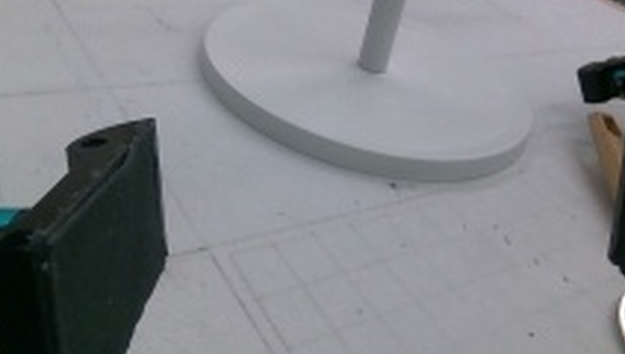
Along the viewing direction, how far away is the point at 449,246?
28.5 centimeters
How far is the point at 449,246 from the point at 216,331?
11.5 centimeters
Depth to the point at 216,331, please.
22.0 centimeters
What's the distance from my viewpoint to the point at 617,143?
37.4 centimeters
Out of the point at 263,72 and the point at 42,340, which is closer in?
the point at 42,340
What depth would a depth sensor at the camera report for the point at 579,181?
35.7 centimeters
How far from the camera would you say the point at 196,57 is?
37.9 centimeters
